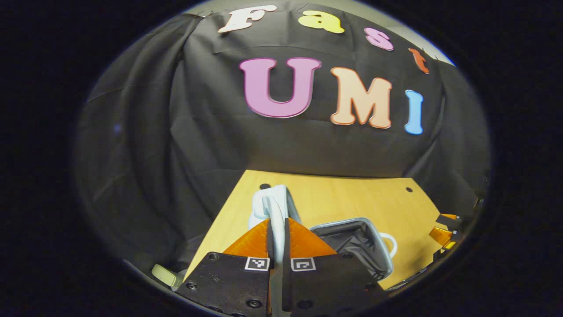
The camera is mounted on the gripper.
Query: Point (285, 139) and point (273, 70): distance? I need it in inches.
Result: 14.2 in
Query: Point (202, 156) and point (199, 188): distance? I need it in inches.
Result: 10.0 in
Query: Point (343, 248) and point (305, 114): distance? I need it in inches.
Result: 23.7 in
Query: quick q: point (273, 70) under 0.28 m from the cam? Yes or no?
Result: no
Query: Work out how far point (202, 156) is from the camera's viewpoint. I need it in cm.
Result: 71.6 cm
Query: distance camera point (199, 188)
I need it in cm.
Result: 79.3 cm
